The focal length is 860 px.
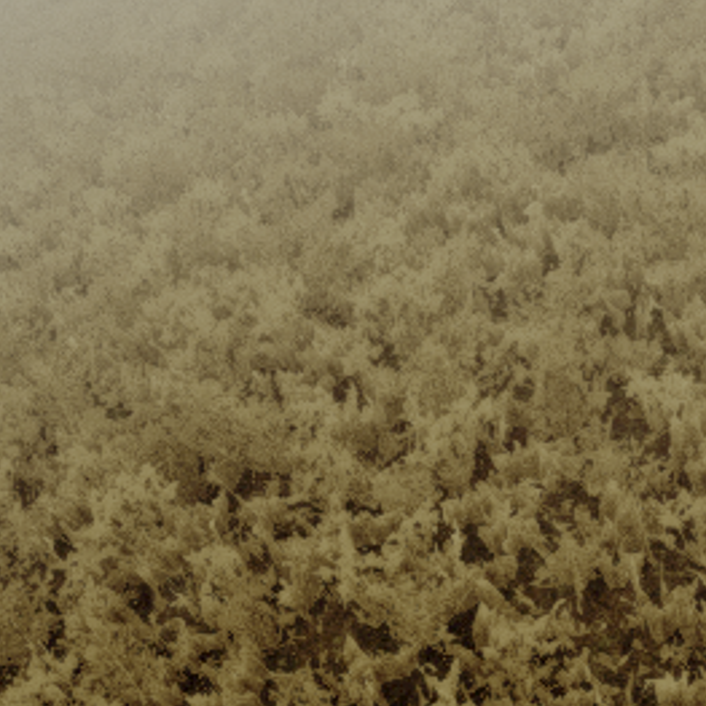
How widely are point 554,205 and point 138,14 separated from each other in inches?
403

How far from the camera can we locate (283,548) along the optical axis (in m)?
5.06

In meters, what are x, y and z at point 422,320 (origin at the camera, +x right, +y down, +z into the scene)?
(0.51, -0.19, 6.58)

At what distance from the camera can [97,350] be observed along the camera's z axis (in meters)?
7.52

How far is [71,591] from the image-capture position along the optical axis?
17.6 feet

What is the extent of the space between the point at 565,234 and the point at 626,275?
0.55m

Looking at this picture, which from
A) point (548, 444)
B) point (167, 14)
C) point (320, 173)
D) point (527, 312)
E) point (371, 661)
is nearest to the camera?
point (371, 661)

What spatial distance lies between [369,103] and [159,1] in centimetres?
729

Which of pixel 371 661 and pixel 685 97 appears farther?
pixel 685 97

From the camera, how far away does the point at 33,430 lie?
661 cm

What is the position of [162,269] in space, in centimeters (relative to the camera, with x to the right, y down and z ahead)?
(-173, -69, 782)

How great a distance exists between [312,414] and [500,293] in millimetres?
1922

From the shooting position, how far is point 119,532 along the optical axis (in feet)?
18.7

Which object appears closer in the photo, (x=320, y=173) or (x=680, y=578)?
(x=680, y=578)

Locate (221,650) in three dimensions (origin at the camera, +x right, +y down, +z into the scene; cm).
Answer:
(-81, 184, 501)

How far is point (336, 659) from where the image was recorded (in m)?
4.30

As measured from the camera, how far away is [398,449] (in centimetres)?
589

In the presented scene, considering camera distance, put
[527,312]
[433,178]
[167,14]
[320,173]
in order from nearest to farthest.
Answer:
[527,312] → [433,178] → [320,173] → [167,14]

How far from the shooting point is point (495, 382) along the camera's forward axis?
20.2 feet

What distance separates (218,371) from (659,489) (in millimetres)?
3332

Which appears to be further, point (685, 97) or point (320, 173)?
point (320, 173)

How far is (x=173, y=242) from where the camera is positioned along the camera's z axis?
798cm

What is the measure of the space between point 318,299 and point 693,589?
399 centimetres
